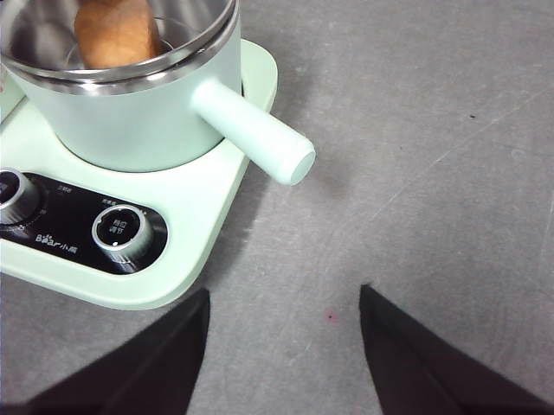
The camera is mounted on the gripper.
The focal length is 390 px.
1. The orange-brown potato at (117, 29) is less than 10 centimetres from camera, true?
Nope.
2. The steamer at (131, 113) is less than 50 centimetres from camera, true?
Yep.
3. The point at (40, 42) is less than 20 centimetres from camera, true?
Nope.
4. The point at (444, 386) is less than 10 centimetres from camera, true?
Yep.
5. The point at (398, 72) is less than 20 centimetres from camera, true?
Nope.
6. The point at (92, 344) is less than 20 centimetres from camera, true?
Nope.
